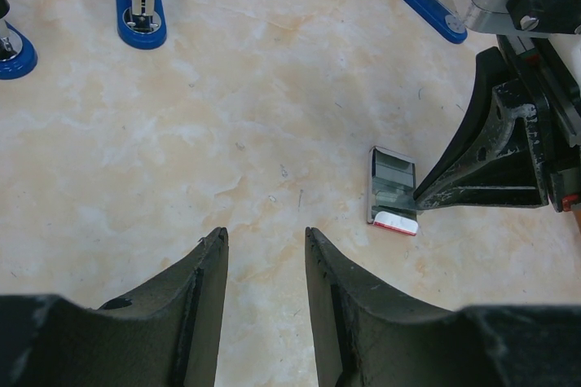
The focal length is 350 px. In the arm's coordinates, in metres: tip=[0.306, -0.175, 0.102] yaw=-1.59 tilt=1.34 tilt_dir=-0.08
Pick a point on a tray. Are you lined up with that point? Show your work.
Tray: pixel (391, 187)
Where the gripper would land if lowered straight down: (228, 281)
Error right in the image ≈ 0.127 m
Error up in the image ≈ 0.081 m
Image right, in the arm's axes = (cos(yaw), sin(yaw)) = (cos(-1.59), sin(-1.59)) = (-0.019, -1.000)
Image up, in the arm's axes = (-sin(yaw), cos(yaw)) = (1.000, -0.019)
Move = error right · image right + error up · image up = 0.127 · (-0.019, -1.000) + 0.081 · (1.000, -0.019) = (0.079, -0.129) m
Goal = tip + move = (0.306, -0.175) + (0.079, -0.129) = (0.385, -0.304) m
Length of the move = √(0.079² + (-0.129)²) = 0.151 m
Lined up (within 0.02 m)? 0.151 ≥ 0.02, so no
